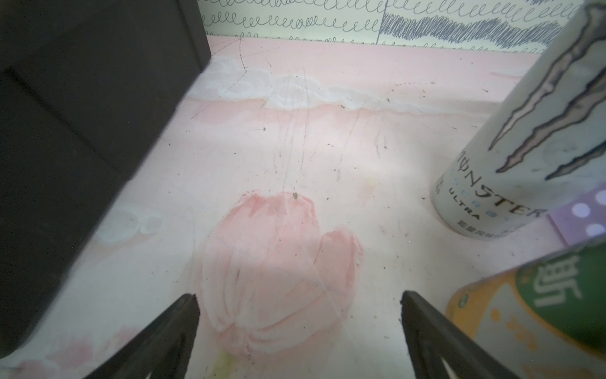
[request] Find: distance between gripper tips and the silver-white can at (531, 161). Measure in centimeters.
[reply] 12.9
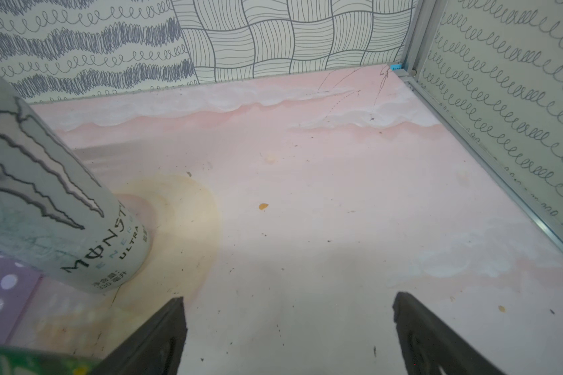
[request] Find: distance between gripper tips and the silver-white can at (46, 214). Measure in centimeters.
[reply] 13.1
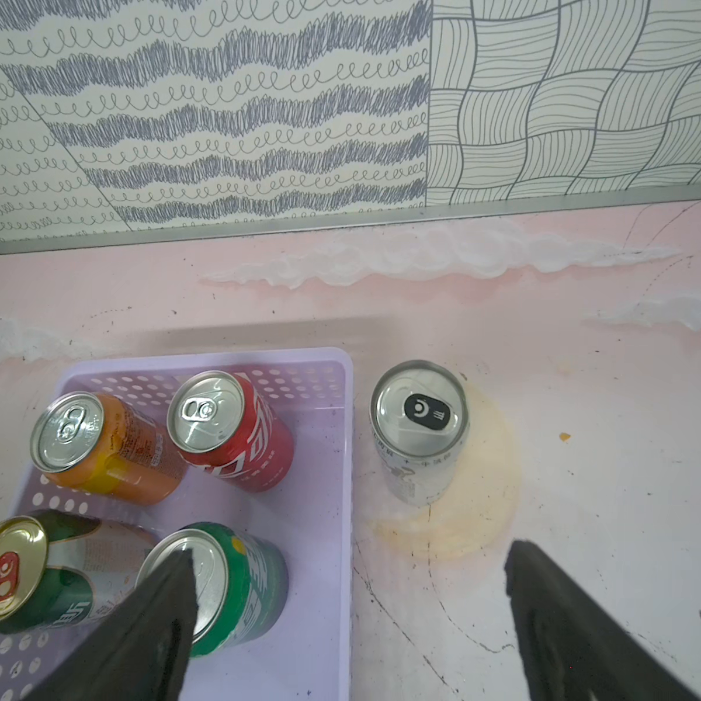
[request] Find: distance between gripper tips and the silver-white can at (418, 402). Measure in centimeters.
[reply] 12.8
